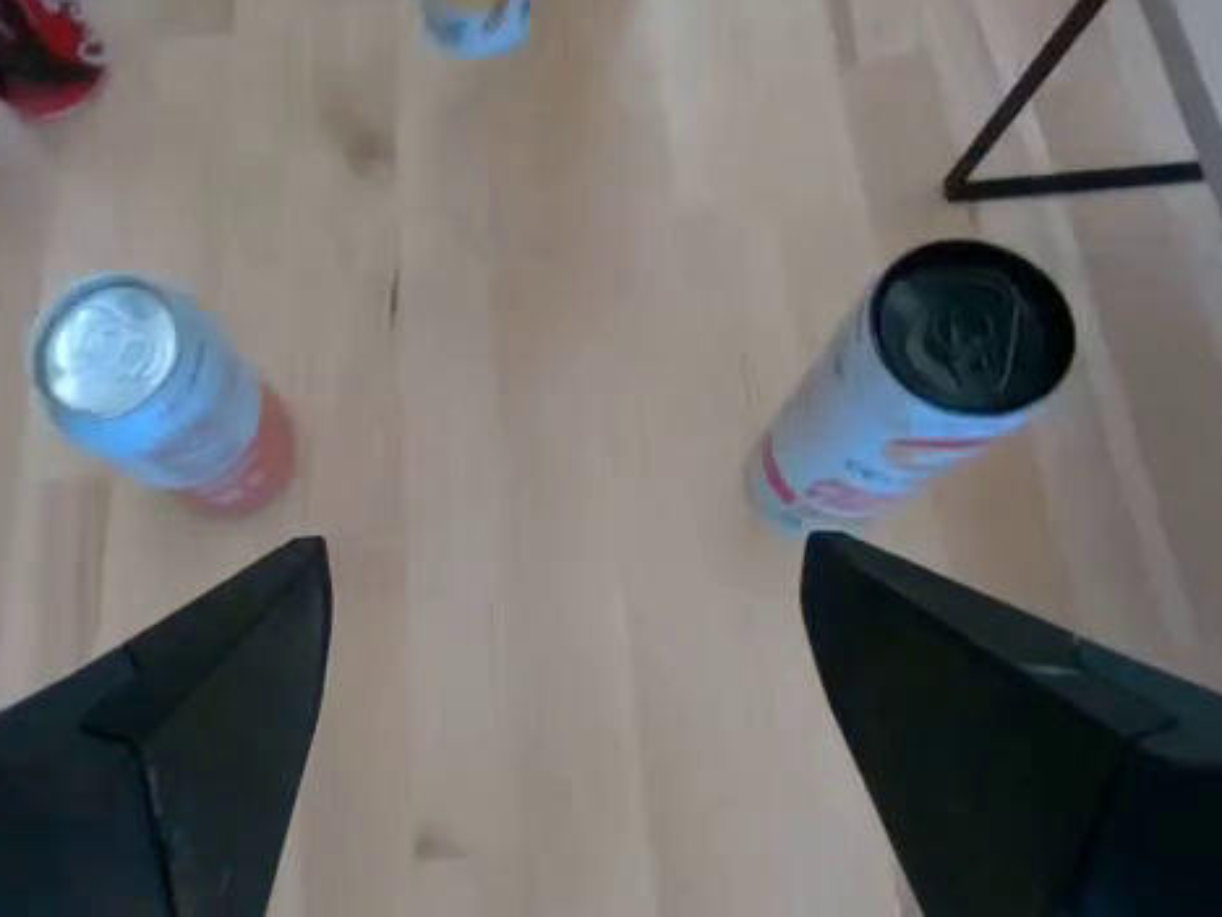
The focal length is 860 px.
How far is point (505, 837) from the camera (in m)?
0.343
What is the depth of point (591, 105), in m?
0.452
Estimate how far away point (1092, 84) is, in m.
0.436
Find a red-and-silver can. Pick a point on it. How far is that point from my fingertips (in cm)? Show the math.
Where the fingertips would meet: at (568, 591), depth ≈ 10.9 cm
Red-and-silver can: at (949, 353), depth ≈ 23.4 cm
Ahead = object depth - fingertip depth = 23.4 - 10.9 = 12.5 cm
Right of the fingertips ≈ 11.7 cm
Down from the fingertips ≈ -4.4 cm
Distance = √(ahead² + right² + down²) = √(12.5² + 11.7² + (-4.4)²) = 17.7 cm
